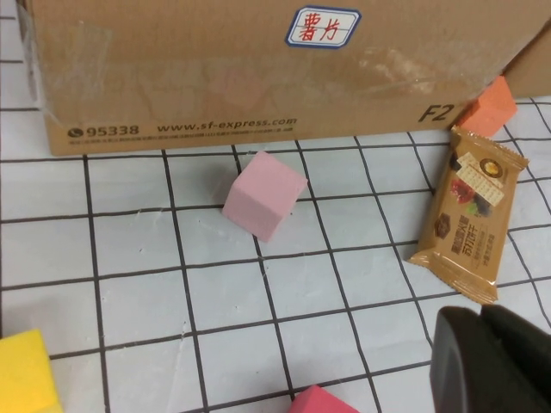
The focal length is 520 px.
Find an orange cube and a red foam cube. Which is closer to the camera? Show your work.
Orange cube: pixel (494, 107), depth ≈ 40.8 cm
Red foam cube: pixel (314, 400), depth ≈ 25.6 cm
Depths: 25.6 < 40.8
Closer to the camera: red foam cube
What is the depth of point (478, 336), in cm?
9.5
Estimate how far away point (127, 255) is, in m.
0.306
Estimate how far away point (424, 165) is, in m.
0.407
